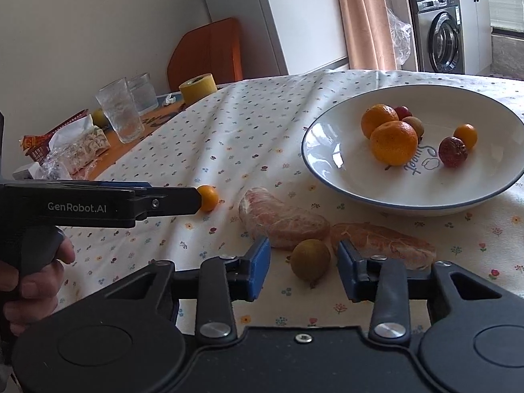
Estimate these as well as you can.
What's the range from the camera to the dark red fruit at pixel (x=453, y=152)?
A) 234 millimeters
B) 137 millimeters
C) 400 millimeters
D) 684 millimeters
A
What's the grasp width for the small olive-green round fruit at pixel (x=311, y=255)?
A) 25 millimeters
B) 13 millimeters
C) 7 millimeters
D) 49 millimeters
A
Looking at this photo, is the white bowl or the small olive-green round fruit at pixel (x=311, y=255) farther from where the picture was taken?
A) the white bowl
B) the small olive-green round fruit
A
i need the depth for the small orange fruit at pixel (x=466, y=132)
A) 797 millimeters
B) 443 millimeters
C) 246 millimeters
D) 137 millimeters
C
